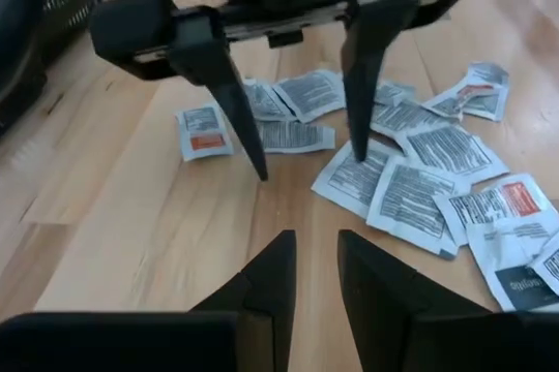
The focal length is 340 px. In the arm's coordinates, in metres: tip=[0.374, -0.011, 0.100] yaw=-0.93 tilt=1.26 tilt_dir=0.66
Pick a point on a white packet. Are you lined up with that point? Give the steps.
White packet: at (404, 213)
Spot straight below the gripper: (321, 337)
Gap right in the image: about 0.049 m
Gap up in the image: about 0.059 m
Image right, in the arm's axes = (cos(yaw), sin(yaw)) = (cos(-0.93), sin(-0.93)) = (0.598, -0.802)
Image up, in the arm's axes = (-sin(yaw), cos(yaw)) = (0.802, 0.598)
Move = gap right * image right + gap up * image up = 0.049 * (0.598, -0.802) + 0.059 * (0.802, 0.598) = (0.077, -0.004) m
Target = tip + move = (0.374, -0.011) + (0.077, -0.004) = (0.451, -0.015) m
Length of the move = sqrt(0.077^2 + (-0.004)^2) = 0.077 m
Lined up (within 0.02 m)? 0.077 >= 0.02, so no
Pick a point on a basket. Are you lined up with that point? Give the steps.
Basket: at (65, 14)
Spot straight below the gripper: (321, 337)
Gap right in the image: about -0.219 m
Gap up in the image: about 0.275 m
Image right, in the arm's axes = (cos(yaw), sin(yaw)) = (cos(-0.93), sin(-0.93)) = (0.598, -0.802)
Image up, in the arm's axes = (-sin(yaw), cos(yaw)) = (0.802, 0.598)
Move = gap right * image right + gap up * image up = -0.219 * (0.598, -0.802) + 0.275 * (0.802, 0.598) = (0.090, 0.340) m
Target = tip + move = (0.374, -0.011) + (0.090, 0.340) = (0.464, 0.329) m
Length of the move = sqrt(0.090^2 + 0.340^2) = 0.352 m
Lined up (within 0.02 m)? 0.352 >= 0.02, so no
